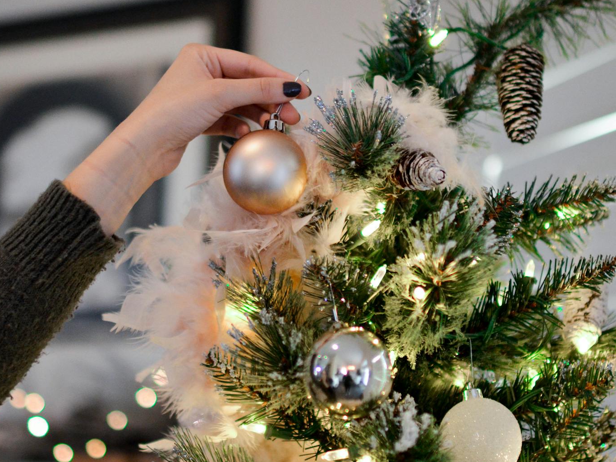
Q: Tell me which of the knit sweater cuff and the black picture frame is more distant from the lens.
A: The black picture frame is deeper.
Q: At what distance from the camera does the gold ornament ball located at (265, 172) appear, in centimetres?
A: About 58.0 cm from the camera.
Q: Compare the depth of the pine cone located at (521, 91) and the framed picture; which is closer to the camera?
A: The pine cone, by the look of it.
Q: Camera-wise, the surface at (444, 221) or the surface at (566, 119), which is closer?
A: The surface at (444, 221), by the look of it.
Q: Report the depth value at the surface at (118, 21). Give it in centimetres.
A: The camera is 142.3 cm from the surface at (118, 21).
